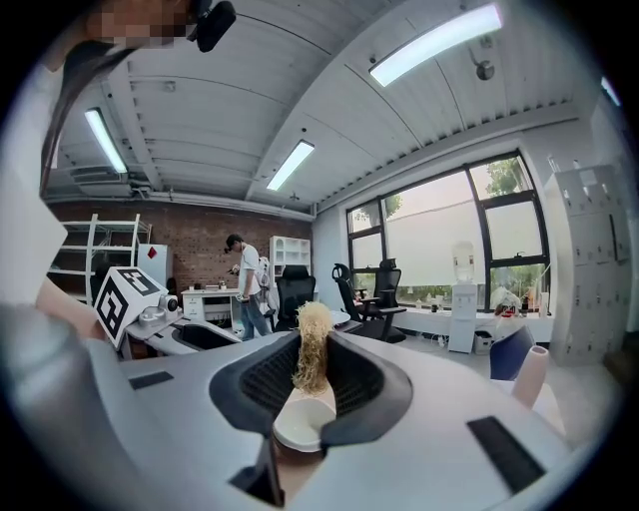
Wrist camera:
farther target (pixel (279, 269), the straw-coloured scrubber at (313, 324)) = pixel (279, 269)
